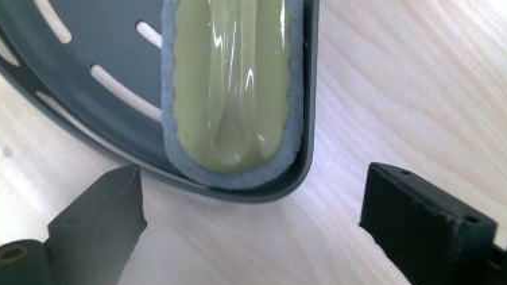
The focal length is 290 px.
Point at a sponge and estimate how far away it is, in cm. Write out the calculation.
Position in the image: (204, 143)
Endpoints: (162, 95), (302, 95)
Apparent span = 302 - 162 = 140 px
Physical span ≈ 7.5 cm
Depth = focal length * physical span / apparent span = 290 * 7.5 / 140 = 15.5 cm
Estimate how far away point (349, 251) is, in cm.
19.4
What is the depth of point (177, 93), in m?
0.152
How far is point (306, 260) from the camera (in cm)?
19.4
